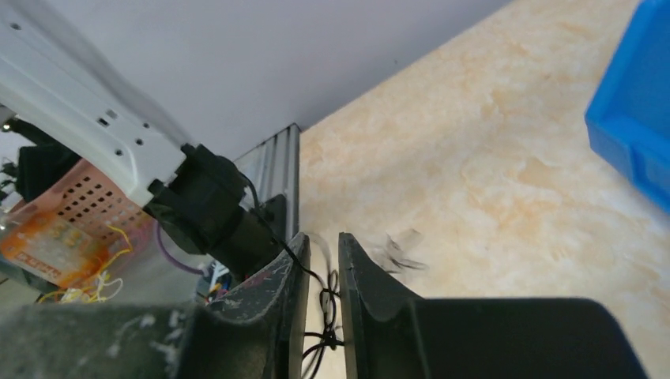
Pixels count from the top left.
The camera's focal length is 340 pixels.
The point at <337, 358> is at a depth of 0.269 meters.
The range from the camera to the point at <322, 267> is 0.351 meters.
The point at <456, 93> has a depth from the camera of 0.420 meters.
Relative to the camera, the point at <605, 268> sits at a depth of 0.207 meters.
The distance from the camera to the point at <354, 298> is 0.079 meters.
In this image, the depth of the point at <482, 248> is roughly 0.264 meters.
